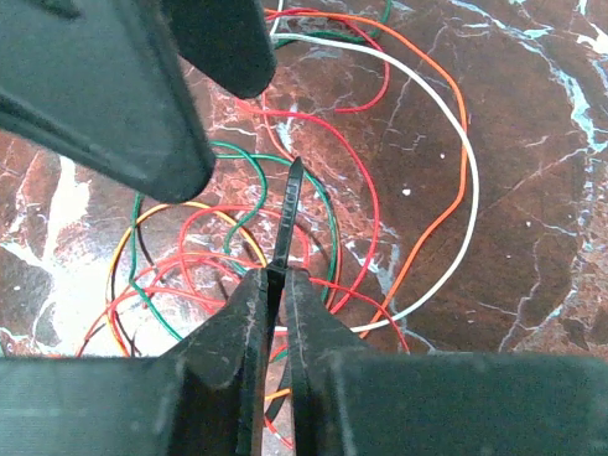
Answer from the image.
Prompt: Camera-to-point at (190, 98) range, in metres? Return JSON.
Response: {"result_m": 0.078}

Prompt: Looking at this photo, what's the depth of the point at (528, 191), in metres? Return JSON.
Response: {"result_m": 0.223}

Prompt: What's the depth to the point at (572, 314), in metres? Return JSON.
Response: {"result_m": 0.207}

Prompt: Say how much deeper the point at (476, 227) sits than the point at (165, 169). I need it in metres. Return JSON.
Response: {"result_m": 0.138}

